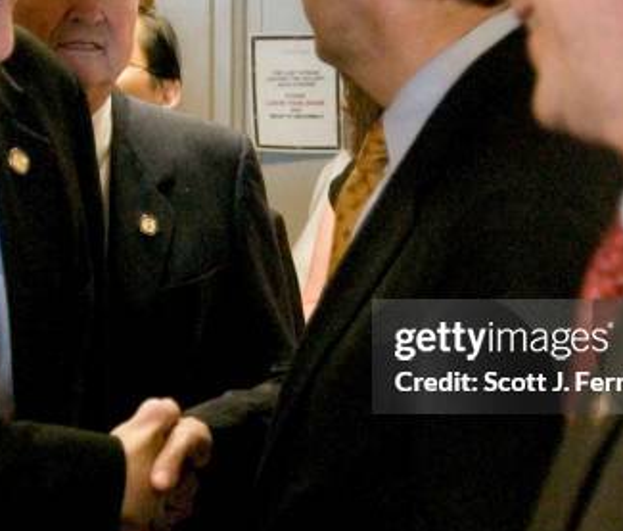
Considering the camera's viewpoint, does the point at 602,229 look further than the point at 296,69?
No

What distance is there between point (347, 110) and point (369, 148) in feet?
0.75

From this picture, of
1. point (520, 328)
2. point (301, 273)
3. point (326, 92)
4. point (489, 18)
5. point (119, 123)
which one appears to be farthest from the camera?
point (326, 92)

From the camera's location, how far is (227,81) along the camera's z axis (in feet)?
13.0

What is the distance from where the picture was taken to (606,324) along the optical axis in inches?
33.5

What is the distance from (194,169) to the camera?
5.64ft

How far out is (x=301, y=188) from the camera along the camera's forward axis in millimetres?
3996

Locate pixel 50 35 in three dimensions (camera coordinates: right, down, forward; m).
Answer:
(-0.32, -0.28, 1.80)

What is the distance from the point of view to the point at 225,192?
1.72 meters

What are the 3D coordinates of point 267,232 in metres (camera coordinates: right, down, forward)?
(-0.05, -0.04, 1.74)

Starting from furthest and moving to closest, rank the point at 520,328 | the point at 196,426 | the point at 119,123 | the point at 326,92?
the point at 326,92, the point at 119,123, the point at 196,426, the point at 520,328

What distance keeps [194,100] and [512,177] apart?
2.93 metres

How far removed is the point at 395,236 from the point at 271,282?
1.90 feet

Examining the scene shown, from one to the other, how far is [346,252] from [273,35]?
2.84m

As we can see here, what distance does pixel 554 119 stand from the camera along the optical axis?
0.79 meters

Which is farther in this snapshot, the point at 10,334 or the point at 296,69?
the point at 296,69

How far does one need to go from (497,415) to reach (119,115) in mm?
842

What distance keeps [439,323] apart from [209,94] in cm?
295

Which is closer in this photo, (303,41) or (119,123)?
(119,123)

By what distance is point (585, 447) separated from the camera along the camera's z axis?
68 centimetres

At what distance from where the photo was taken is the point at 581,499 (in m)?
0.68

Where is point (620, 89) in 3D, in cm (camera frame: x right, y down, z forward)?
(15, -9, 73)

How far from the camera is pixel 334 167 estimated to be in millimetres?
3151
